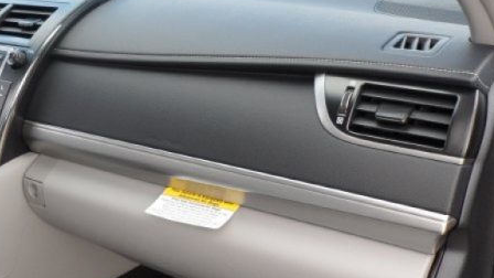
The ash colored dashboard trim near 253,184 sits 1.026 m from the camera.
